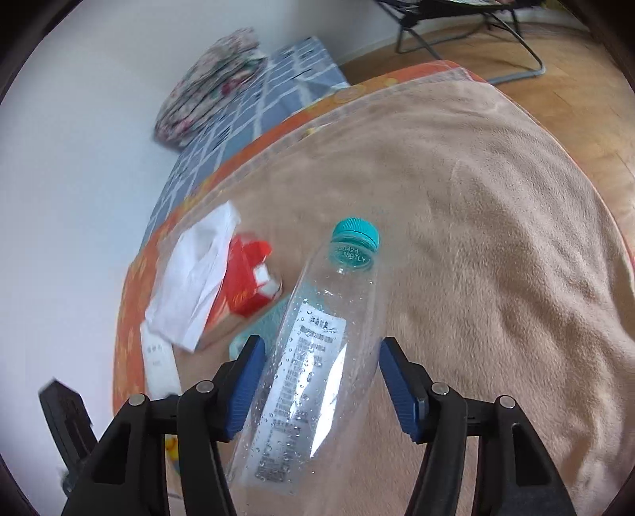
true distance the empty plastic bottle near (313, 349) to the spot at pixel (360, 253) (cm) = 6.3
measured depth of the empty plastic bottle near (313, 349) (cm) = 10.5
the spot at pixel (173, 170) vs the spot at pixel (346, 383) depth delta (cm) = 91.3
the spot at pixel (218, 312) ↔ the spot at pixel (182, 362) distance (cm) = 12.9
est. distance the spot at pixel (459, 405) to the spot at pixel (346, 383) (cm) = 5.3
